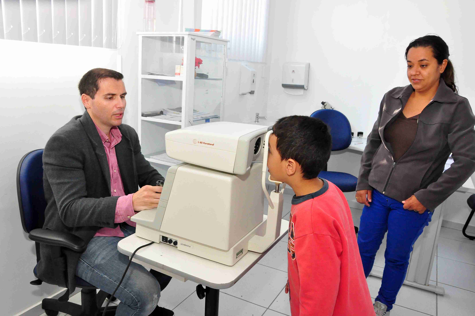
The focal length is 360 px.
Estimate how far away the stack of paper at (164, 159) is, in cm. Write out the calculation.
Edge pixels: (153, 155), (182, 162)
True span ≈ 21.5 cm
Apparent span = √((182 - 153)² + (162 - 155)²) = 30 px
Distance = focal length · true span / apparent span = 360 · 21.5 / 30 = 258.0 cm
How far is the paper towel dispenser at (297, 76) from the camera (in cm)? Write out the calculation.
Edge pixels: (282, 76), (308, 76)
True span ≈ 28.4 cm
Apparent span = 308 - 282 = 26 px
Distance = focal length · true span / apparent span = 360 · 28.4 / 26 = 393.2 cm
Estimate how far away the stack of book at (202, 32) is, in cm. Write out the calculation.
Edge pixels: (186, 28), (220, 34)
True span ≈ 24.4 cm
Apparent span = √((220 - 186)² + (34 - 28)²) = 35 px
Distance = focal length · true span / apparent span = 360 · 24.4 / 35 = 251.0 cm
